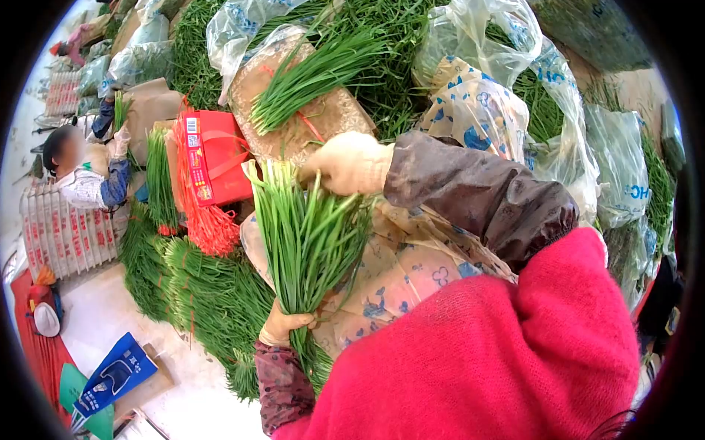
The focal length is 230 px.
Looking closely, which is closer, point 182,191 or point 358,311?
point 358,311

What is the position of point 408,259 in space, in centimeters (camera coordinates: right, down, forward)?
(8.0, 5.6, 31.5)

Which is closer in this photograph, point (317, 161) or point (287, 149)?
point (317, 161)

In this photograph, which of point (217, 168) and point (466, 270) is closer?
point (466, 270)

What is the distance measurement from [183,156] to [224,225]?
0.244 metres

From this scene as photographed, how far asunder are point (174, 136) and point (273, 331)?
0.606 metres

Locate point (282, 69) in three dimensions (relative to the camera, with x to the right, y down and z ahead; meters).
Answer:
(-0.177, -0.392, 0.473)

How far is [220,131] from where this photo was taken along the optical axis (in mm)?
542

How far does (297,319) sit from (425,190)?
28.8 centimetres

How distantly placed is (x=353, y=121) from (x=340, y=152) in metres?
0.303

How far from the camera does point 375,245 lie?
0.415 metres

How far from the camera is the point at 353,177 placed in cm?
26.6

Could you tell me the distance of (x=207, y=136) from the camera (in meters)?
0.501

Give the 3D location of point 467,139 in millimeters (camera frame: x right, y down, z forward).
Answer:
(192, -134, 326)

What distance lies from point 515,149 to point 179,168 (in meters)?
0.795

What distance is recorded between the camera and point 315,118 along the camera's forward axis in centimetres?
54.5

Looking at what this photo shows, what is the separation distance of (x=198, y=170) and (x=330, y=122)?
0.371m

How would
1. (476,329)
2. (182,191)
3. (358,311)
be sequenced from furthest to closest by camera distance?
1. (182,191)
2. (358,311)
3. (476,329)

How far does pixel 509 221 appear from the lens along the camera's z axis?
19.0 cm

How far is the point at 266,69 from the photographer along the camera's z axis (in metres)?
0.515

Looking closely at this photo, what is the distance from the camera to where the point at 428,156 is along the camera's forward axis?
0.229 metres

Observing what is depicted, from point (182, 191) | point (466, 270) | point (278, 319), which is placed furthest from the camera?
point (182, 191)

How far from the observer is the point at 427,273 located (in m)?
0.276
